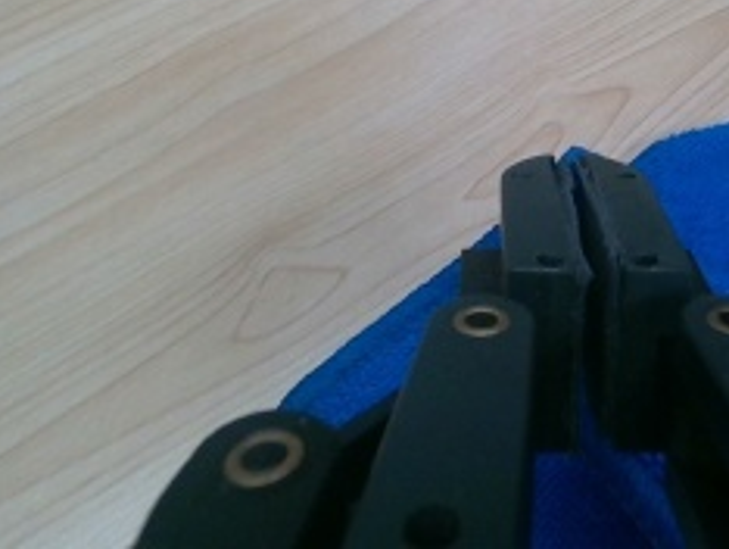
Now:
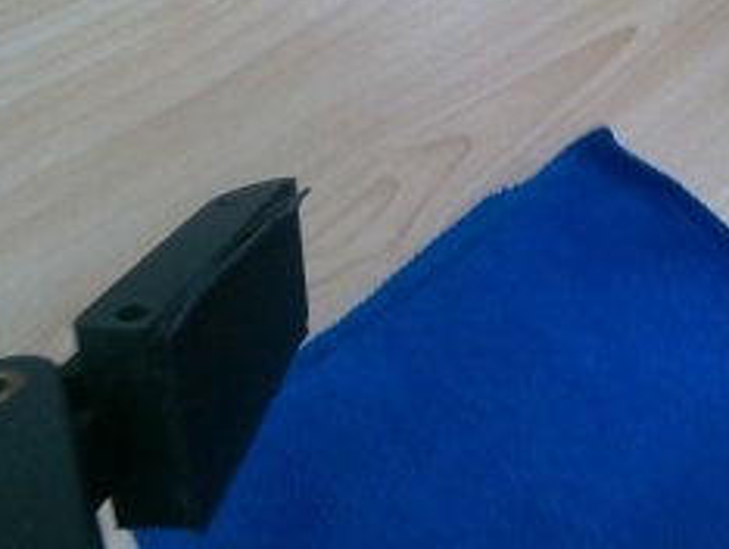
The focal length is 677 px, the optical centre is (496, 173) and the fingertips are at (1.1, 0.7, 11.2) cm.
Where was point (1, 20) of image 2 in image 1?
out of view
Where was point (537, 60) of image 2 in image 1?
[689, 15]
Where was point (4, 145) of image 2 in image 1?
[190, 81]
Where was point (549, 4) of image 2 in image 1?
out of view
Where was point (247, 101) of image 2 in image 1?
[413, 46]
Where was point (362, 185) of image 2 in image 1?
[530, 129]
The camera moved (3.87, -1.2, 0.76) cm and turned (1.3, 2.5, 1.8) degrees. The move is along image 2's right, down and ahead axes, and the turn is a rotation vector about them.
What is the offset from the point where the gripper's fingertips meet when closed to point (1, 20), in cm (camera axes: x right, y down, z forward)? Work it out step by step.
Match in image 1: out of view, so can't triangulate
Estimated depth: about 21.1 cm
Right of the camera: about -15.6 cm
Down from the camera: about -4.8 cm
From the fingertips = (right, down, depth) - fingertips = (-15.6, -4.8, 21.1) - (1.1, 0.7, 11.2) = (-16.7, -5.5, 9.9) cm
Between the fingers? no
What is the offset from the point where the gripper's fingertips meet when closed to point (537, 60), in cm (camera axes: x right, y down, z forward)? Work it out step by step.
Match in image 1: (689, 15)
Lens distortion: small
With the camera's turn undone = (689, 15) rotated by (-1.3, -2.5, -1.8) degrees = (652, 27)
Disparity in x = 652 - 537 = 115 px
Pixels from centre = 652 - 496 = 156 px
Depth = (focal length * move right - pixels from centre * move ahead) / disparity = (677 * 3.87 - 156 * 0.76) / 115 = (2619.99 - 118.56) / 115 = 2501.43 / 115 = 21.8 cm
Right of the camera = (x - centre x) * depth / focal length = (537 - 496) * 21.8 / 677 = 1.3 cm
Down from the camera = (y - centre y) * depth / focal length = (60 - 173) * 21.8 / 677 = -3.6 cm
From the fingertips = (right, down, depth) - fingertips = (1.3, -3.6, 21.8) - (1.1, 0.7, 11.2) = (0.2, -4.3, 10.6) cm
Between the fingers? no
